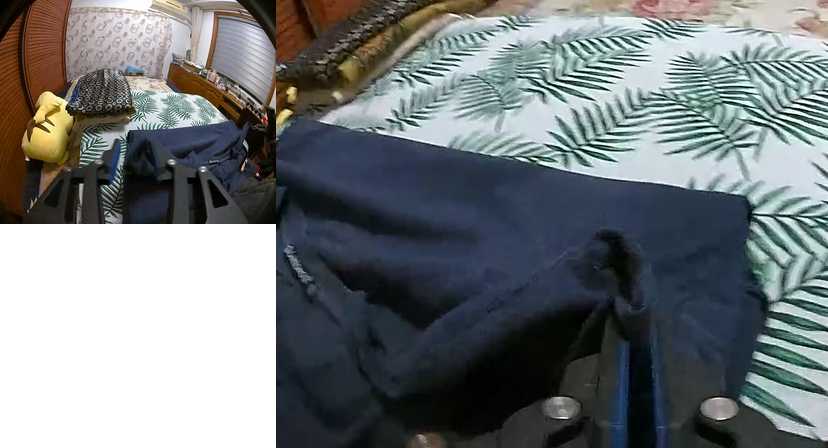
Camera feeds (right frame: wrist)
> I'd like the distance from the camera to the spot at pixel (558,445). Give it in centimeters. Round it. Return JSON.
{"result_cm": 7}
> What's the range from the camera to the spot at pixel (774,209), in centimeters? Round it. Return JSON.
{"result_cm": 22}
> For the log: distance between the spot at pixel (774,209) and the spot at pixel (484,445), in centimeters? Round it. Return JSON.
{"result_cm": 21}
